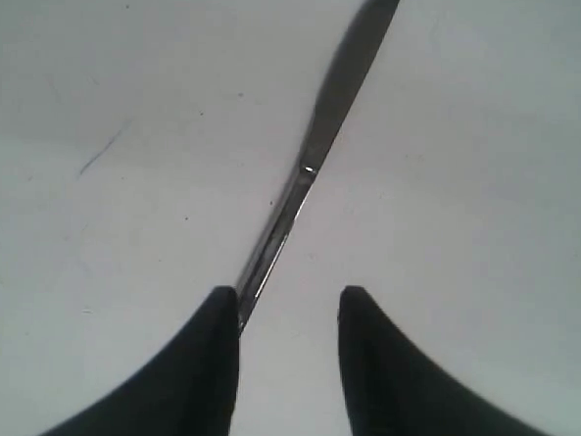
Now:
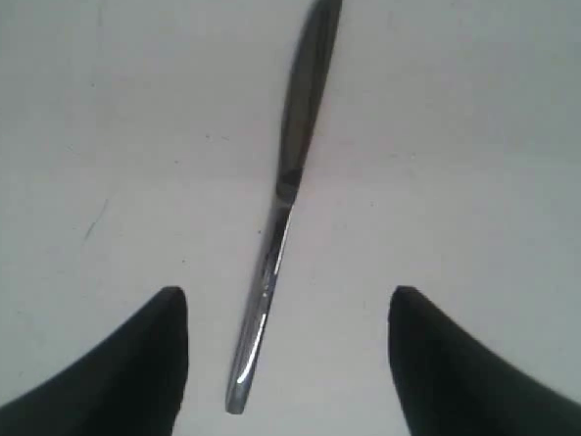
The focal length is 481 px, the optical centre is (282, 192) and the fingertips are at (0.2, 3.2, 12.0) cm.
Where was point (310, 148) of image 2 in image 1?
[338, 133]
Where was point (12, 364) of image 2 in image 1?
out of view
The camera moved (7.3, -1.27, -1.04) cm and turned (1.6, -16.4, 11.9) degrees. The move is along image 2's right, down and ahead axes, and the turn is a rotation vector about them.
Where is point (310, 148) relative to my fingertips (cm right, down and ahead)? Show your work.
Match in image 1: (338, 133)
Lens distortion: small
Corrected for the turn = (338, 133) rotated by (-1.6, 16.4, -11.9) degrees = (472, 117)
Shift in x = 472 - 310 = 162 px
Pixels from centre = 472 - 282 = 190 px
Depth = (focal length * move right - pixels from centre * move ahead) / shift = (481 * 7.3 - 190 * (-1.04)) / 162 = (3511.3 - (-197.6)) / 162 = 3708.9 / 162 = 22.9 cm
Right of the camera = (x - centre x) * depth / focal length = (310 - 282) * 22.9 / 481 = 1.3 cm
Down from the camera = (y - centre y) * depth / focal length = (148 - 192) * 22.9 / 481 = -2.1 cm
From the fingertips = (right, down, depth) - fingertips = (1.3, -2.1, 22.9) - (0.2, 3.2, 12.0) = (1.1, -5.3, 10.9) cm
If I closed now, would that point be between the fingertips? no
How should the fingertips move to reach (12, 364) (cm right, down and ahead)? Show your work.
Match in image 1: out of view, so can't triangulate
Depth ~ 24.4 cm
Right of the camera ~ -13.5 cm
Down from the camera ~ 8.6 cm
From the fingertips = (right, down, depth) - fingertips = (-13.5, 8.6, 24.4) - (0.2, 3.2, 12.0) = (-13.7, 5.4, 12.4) cm
If I closed now, would that point be between the fingertips? no
